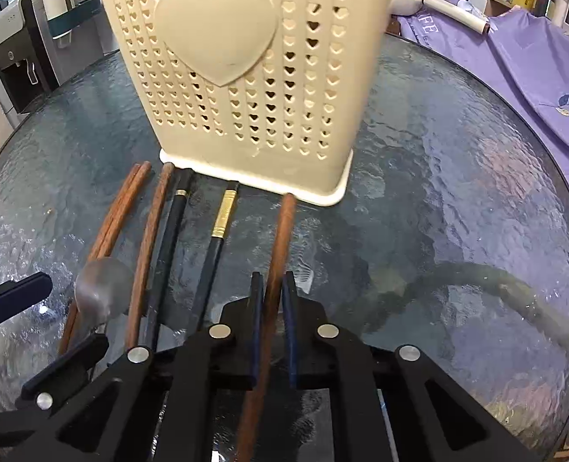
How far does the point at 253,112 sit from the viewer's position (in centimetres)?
11.8

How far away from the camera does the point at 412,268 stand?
0.141 metres

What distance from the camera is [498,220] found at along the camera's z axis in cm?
16.1

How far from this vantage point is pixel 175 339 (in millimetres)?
117

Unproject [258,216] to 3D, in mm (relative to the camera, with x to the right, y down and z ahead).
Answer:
(-15, -9, 156)

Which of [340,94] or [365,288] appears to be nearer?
[340,94]

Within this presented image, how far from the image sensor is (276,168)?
5.89 inches

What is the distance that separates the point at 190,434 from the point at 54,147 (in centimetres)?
30.0

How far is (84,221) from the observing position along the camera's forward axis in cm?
15.0

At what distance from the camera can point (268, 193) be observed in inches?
6.48

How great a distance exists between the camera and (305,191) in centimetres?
15.8

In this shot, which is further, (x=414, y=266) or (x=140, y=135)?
(x=140, y=135)

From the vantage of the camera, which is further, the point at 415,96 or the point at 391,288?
the point at 415,96

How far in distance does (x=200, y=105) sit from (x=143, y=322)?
12.0 cm

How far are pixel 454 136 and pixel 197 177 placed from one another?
238 millimetres

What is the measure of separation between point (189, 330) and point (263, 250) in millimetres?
58

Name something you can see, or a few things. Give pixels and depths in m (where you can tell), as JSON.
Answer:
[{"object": "purple flowered cloth", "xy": [531, 62]}, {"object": "cream utensil holder", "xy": [245, 62], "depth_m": 0.093}, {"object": "metal spoon", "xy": [102, 287], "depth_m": 0.122}]

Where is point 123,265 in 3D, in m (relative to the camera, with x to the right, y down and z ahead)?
(-0.093, 0.022, 0.135)
